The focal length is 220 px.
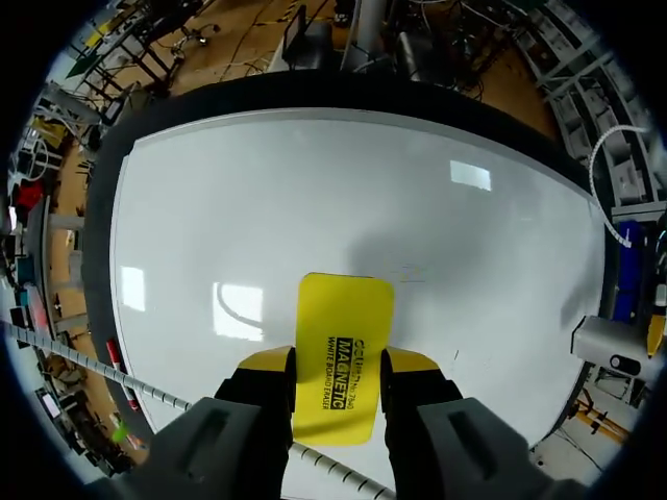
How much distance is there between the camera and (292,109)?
0.184 metres

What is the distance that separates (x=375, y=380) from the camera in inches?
3.66

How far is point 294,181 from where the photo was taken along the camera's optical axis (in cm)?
18.5

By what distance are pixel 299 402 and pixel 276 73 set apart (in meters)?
0.311

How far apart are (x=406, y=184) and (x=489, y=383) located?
25.7cm

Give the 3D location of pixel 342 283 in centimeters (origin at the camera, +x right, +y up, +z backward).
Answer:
(0.2, -1.3, -9.7)

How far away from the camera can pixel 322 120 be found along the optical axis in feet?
0.604

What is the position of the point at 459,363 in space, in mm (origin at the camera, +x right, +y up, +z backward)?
(129, -116, -189)

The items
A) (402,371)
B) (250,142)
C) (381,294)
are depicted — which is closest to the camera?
(402,371)

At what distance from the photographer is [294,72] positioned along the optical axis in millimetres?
187

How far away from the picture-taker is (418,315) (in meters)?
0.187

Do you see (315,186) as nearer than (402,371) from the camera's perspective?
No

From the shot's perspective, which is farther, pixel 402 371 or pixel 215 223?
pixel 215 223

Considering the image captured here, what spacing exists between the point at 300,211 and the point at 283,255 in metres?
0.040

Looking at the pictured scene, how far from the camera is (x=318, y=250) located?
0.186m

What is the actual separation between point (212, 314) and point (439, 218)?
23.6 cm

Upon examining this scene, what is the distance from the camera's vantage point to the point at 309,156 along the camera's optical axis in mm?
185

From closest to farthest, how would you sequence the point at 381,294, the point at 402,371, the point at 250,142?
the point at 402,371
the point at 381,294
the point at 250,142

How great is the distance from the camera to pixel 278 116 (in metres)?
0.184

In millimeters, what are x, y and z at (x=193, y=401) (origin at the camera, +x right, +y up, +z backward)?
(-185, -187, -186)

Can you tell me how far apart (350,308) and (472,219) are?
166mm

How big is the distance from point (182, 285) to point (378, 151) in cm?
23.6

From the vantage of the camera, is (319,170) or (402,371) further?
(319,170)
